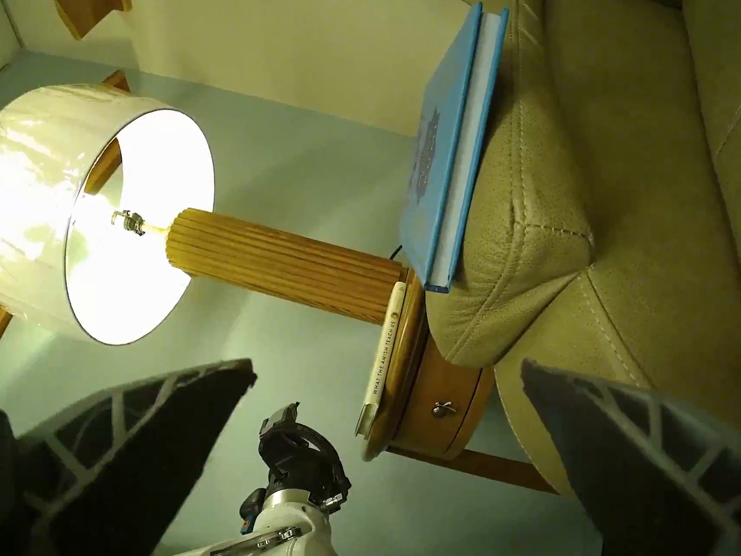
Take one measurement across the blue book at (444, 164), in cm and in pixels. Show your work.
Physical size ≈ 15.7 cm
Edges: (421, 281), (476, 4)
Apparent size = √((476 - 421)² + (281 - 4)²) = 282 px
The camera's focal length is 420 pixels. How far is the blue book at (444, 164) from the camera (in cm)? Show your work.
Distance = focal length × physical size / apparent size = 420 × 15.7 / 282 = 23.4 cm
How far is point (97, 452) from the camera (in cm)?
6.4
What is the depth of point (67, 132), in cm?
58.1
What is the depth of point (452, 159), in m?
0.229
